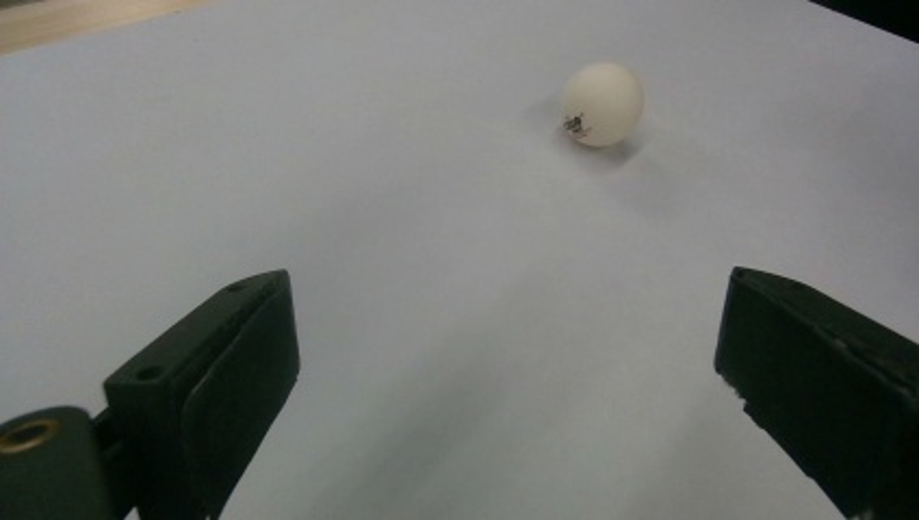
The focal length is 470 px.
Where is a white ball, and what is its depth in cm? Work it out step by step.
Pixel: (603, 94)
Edge pixels: (602, 63), (602, 146)
Span in the image = 146 - 63 = 83 px
Real span ≈ 3.8 cm
Depth = focal length · real span / span in the image = 470 · 3.8 / 83 = 21.5 cm
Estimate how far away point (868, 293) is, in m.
0.202
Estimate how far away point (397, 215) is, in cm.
20.4
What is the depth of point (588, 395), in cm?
16.3
